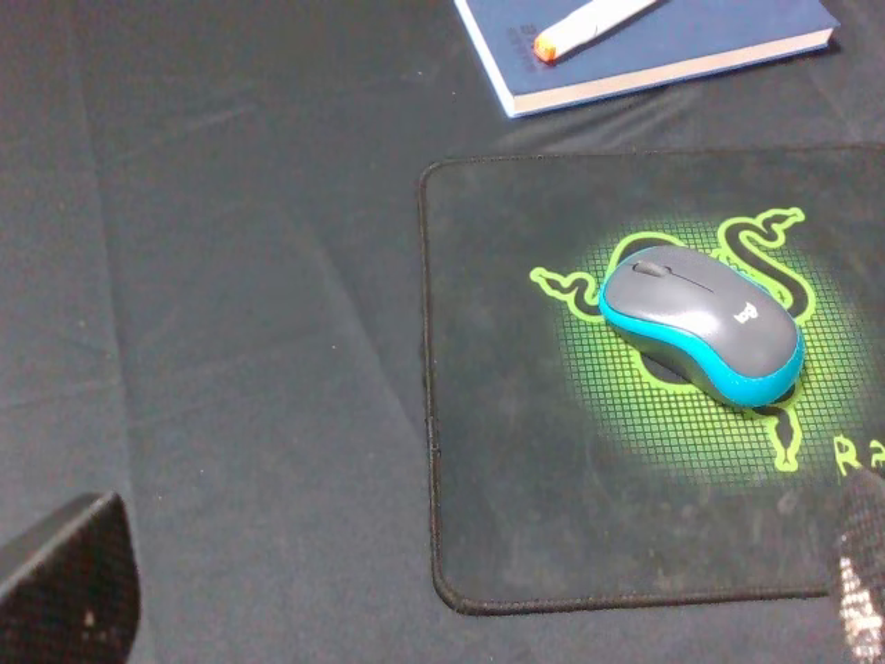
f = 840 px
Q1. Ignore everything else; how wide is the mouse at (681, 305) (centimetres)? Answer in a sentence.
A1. In reality, the mouse at (681, 305) is 5.3 cm wide.

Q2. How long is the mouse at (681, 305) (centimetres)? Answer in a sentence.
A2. Judging from the image, the mouse at (681, 305) is about 9.3 cm long.

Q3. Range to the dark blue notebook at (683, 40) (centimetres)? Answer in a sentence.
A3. The dark blue notebook at (683, 40) has a depth from the camera of 49.8 cm.

